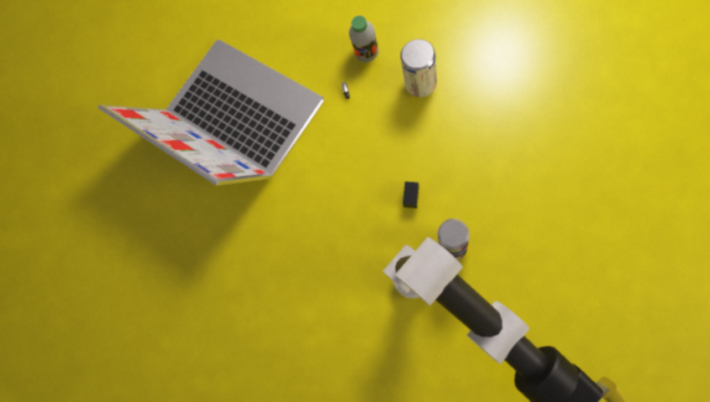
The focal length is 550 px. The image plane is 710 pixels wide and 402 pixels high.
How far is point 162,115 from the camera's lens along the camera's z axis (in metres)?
1.17

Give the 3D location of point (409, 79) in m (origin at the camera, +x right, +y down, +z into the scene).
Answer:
(0.106, -0.236, 1.076)

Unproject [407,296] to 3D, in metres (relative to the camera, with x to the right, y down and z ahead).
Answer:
(0.096, 0.174, 1.013)

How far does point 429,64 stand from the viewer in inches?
40.50

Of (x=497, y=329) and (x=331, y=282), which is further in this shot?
(x=331, y=282)

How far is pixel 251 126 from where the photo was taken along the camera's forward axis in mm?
1177

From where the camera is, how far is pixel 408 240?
1.07 metres

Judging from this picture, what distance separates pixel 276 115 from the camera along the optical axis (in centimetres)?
117.4

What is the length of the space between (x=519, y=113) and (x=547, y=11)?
0.23 metres

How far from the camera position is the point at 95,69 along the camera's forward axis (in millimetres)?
1299

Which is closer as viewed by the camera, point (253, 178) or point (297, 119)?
point (253, 178)

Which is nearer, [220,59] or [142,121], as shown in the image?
[142,121]

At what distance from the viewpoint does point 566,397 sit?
2.243 ft

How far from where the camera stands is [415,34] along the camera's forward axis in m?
1.18

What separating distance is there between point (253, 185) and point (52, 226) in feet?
1.51

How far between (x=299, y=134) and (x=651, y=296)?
73.0cm

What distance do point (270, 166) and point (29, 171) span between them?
571 mm
